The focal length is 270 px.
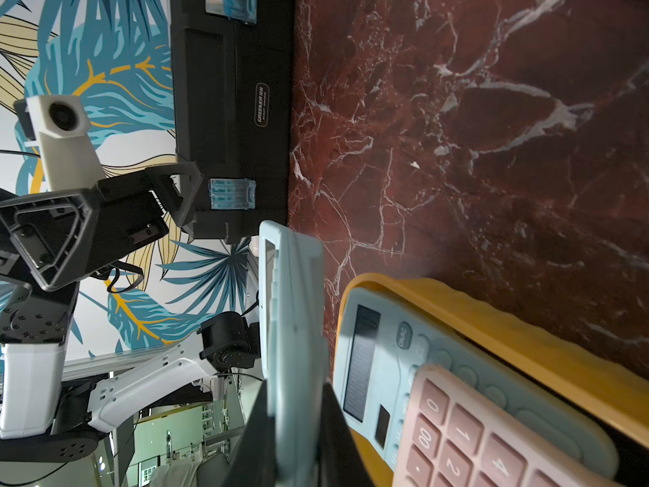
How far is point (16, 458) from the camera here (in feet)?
1.115

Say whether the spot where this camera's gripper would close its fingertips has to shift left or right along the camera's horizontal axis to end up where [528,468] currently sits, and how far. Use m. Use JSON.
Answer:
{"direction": "right", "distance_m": 0.089}

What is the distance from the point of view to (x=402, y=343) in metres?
0.188

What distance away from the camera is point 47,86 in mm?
456

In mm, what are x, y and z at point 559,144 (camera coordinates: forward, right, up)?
(161, 127, 51)

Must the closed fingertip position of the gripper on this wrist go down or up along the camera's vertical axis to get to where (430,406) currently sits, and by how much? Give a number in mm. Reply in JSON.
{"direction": "down", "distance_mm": 32}

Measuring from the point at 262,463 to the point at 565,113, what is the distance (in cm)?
20.5

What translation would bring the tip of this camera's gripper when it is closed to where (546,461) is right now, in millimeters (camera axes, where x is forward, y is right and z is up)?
(19, 93, -29)

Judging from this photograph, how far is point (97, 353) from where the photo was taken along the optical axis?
0.679 meters

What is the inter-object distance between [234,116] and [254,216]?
15.0 cm

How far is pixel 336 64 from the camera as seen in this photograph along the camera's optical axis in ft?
1.112

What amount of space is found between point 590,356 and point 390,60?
0.252m

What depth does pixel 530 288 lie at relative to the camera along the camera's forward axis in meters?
0.178

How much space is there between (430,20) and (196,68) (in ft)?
1.027

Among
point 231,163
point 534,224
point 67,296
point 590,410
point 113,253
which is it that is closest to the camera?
point 590,410

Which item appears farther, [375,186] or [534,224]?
[375,186]

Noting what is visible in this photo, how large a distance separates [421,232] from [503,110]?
9.8 centimetres

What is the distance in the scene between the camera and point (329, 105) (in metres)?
0.356

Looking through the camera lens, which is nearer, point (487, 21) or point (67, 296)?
point (487, 21)

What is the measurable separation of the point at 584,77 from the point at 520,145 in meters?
0.037

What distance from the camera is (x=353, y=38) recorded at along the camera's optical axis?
12.06 inches

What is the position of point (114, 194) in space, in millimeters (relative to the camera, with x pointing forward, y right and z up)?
(242, -200, 43)

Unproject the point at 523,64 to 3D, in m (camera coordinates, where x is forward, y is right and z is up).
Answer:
(0.173, 0.117, 0.100)

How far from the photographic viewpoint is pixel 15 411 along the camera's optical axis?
32.0cm

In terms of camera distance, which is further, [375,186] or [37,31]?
[37,31]

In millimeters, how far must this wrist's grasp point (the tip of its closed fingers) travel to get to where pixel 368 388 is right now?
144

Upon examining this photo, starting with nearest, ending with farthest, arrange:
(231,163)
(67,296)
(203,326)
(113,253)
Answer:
1. (113,253)
2. (67,296)
3. (231,163)
4. (203,326)
